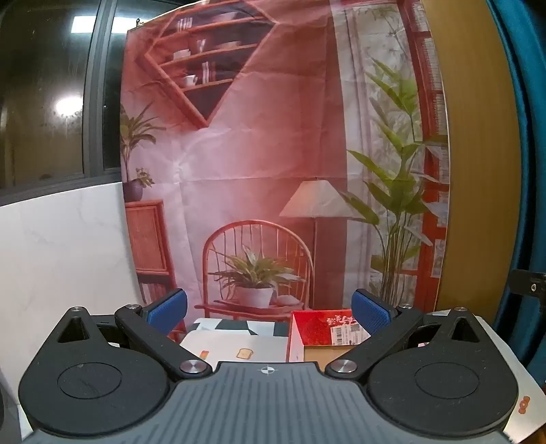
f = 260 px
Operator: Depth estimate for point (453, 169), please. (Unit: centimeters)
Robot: Around 67 cm
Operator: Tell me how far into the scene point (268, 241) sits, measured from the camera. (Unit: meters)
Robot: Around 0.87 m
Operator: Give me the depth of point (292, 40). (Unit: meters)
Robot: Around 0.69 m
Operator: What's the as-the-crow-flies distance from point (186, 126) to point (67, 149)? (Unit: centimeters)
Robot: Around 80 cm
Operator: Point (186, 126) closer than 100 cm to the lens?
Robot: Yep
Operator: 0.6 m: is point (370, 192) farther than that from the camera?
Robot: Yep
